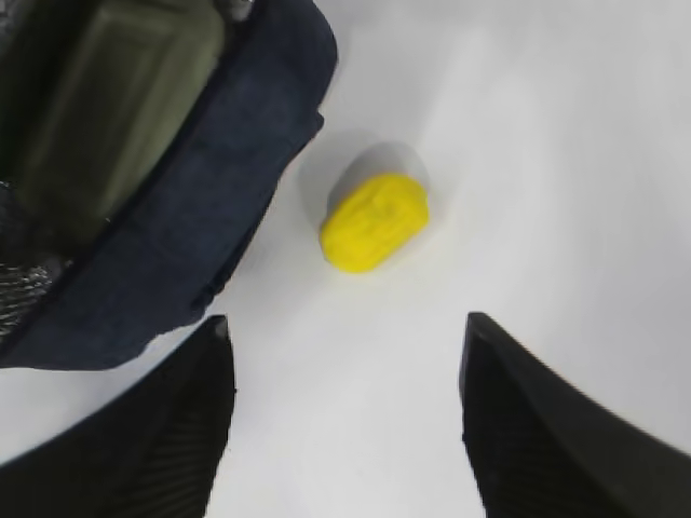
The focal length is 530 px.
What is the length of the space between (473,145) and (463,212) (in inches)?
1.80

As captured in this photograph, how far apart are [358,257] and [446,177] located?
0.283ft

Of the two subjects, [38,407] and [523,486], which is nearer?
[523,486]

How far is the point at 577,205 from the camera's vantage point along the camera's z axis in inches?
13.05

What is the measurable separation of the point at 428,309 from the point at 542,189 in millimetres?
105

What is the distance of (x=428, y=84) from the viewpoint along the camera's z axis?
36.2cm

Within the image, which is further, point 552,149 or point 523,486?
point 552,149

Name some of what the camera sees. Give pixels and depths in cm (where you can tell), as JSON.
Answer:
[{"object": "lunch box", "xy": [119, 101]}, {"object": "lemon", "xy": [376, 222], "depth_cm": 31.1}]

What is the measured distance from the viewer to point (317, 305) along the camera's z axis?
0.351 m

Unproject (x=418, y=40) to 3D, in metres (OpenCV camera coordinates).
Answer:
(0.048, -0.137, 0.366)

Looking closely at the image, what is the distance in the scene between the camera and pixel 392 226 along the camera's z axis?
0.309 meters

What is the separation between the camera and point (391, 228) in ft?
1.015

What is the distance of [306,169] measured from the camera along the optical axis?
366mm

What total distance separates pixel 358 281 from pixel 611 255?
156 mm

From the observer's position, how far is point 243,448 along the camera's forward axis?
34.8cm

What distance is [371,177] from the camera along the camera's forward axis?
1.168 feet

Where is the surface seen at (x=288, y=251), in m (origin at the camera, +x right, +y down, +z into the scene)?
(-0.040, 0.008, 0.357)
